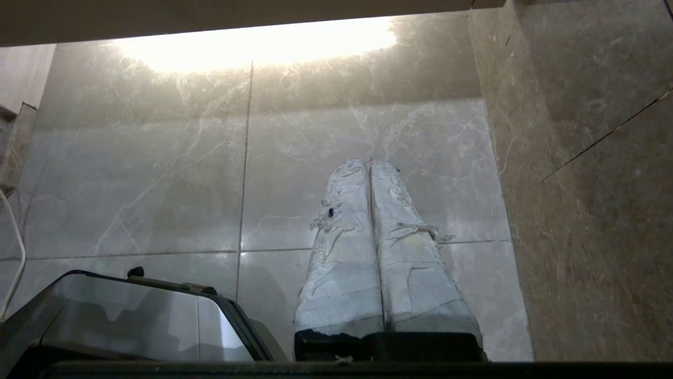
How far off is the point at x=245, y=99 from whoever took this picture in centimetres?
83.9
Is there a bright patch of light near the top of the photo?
Yes, there is.
The point at x=589, y=184 is how far from the point at x=365, y=82 in centimetres?
53.1
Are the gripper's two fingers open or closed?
The fingers are closed, or very nearly so, lying side by side.
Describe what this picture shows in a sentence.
Two gripper fingers wrapped in frayed white material reach over a grey tiled surface with pale veins, with a bright strip of light at the top and a dark, shiny object at the lower left.
